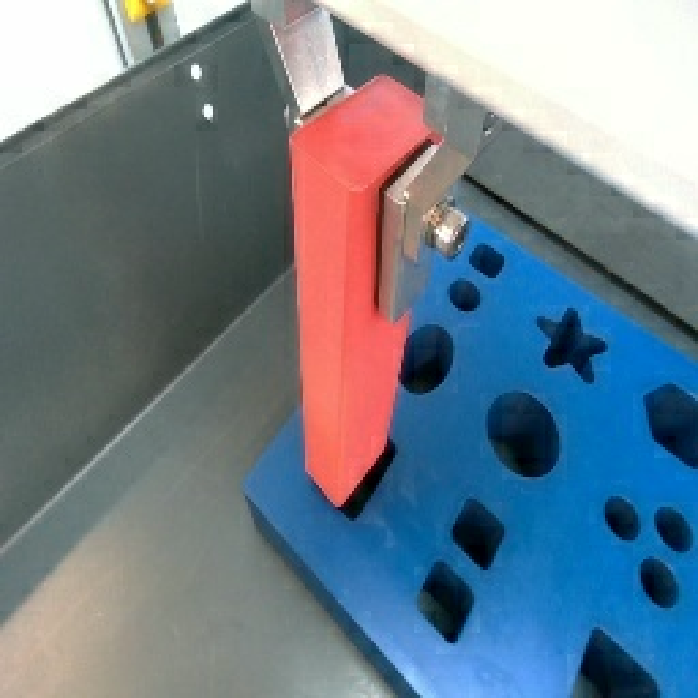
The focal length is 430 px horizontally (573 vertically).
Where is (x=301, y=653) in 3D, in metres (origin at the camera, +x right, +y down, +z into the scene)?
(-0.023, 0.131, 0.242)

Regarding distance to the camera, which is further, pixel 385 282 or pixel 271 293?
pixel 271 293

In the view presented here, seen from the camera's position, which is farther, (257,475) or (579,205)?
(579,205)

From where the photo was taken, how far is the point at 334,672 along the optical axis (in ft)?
0.783

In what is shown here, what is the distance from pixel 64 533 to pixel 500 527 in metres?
0.268

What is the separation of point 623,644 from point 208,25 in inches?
13.64

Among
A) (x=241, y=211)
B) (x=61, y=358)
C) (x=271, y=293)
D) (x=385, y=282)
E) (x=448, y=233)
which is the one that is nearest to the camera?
(x=448, y=233)

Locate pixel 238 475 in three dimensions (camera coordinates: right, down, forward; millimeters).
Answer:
(-70, 65, 289)

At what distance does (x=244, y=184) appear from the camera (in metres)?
0.318

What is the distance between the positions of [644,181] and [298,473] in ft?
0.659

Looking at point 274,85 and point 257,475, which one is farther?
point 274,85

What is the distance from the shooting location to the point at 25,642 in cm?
24.3

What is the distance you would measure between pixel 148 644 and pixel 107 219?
190 millimetres

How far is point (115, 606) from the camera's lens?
0.252 metres

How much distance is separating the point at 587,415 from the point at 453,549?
10.8 cm

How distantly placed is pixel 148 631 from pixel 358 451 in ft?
0.519

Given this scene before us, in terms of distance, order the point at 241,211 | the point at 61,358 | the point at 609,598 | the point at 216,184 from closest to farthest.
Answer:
the point at 609,598, the point at 61,358, the point at 216,184, the point at 241,211

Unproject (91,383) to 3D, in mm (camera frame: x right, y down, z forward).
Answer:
(-164, 17, 277)

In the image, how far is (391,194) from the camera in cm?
11.0

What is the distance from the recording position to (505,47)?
7.1cm

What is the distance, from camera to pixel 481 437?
24.8cm

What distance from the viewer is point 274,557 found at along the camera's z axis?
0.266m

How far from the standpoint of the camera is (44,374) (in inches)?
10.02
